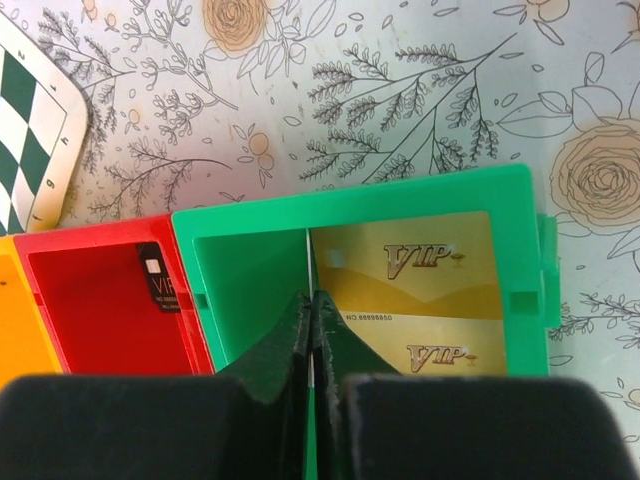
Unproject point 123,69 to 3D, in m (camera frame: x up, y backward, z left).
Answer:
(0.102, -0.257, 0.118)

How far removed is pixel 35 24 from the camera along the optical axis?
282 millimetres

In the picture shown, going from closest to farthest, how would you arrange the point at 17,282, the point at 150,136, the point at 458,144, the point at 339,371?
the point at 339,371 → the point at 458,144 → the point at 150,136 → the point at 17,282

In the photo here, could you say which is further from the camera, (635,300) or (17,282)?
(17,282)

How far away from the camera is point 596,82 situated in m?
0.15

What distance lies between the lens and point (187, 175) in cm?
25.7

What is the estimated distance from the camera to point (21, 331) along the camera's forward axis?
315mm

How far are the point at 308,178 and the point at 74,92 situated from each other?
0.18m

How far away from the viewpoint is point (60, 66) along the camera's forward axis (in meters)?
0.28

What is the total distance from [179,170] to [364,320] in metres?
0.14

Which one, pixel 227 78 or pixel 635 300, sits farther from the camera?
pixel 227 78

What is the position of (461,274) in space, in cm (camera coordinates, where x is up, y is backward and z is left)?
(-1.5, -18.5, -6.0)

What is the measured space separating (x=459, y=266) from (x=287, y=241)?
0.250ft

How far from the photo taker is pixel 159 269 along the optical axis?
0.26 metres

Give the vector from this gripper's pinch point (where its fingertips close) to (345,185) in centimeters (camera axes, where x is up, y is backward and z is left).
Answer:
(4.6, -6.2, -1.5)

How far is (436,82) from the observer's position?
0.18 meters

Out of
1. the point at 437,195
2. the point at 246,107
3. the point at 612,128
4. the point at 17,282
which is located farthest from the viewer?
the point at 17,282

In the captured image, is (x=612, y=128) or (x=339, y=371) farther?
(x=612, y=128)

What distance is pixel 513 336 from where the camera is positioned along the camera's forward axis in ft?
0.38

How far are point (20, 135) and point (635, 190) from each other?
38.4cm

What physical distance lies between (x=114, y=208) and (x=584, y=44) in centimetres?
28.2

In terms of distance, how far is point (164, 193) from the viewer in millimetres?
271

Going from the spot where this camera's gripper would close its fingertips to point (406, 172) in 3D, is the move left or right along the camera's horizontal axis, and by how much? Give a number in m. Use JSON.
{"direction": "right", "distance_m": 0.041}

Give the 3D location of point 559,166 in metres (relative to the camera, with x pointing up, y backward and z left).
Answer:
(0.028, -0.166, -0.092)

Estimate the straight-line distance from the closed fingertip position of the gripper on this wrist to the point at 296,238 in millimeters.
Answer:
58

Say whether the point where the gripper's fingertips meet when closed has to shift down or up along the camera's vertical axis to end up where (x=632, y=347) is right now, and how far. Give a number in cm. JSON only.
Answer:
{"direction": "down", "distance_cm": 2.3}

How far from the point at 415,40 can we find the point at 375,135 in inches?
1.64
